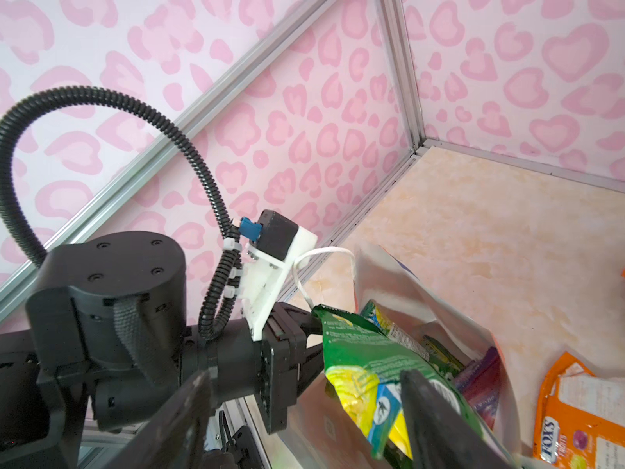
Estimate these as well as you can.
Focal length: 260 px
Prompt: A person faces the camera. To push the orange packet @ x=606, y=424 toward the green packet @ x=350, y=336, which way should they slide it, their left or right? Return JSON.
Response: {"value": "right"}

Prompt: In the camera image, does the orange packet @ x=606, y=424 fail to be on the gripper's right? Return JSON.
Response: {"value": "no"}

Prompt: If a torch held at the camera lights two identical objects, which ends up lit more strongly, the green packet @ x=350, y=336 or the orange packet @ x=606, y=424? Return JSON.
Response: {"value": "the green packet"}

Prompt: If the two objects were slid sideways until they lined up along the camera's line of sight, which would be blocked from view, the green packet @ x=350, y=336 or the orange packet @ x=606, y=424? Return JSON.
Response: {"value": "the orange packet"}

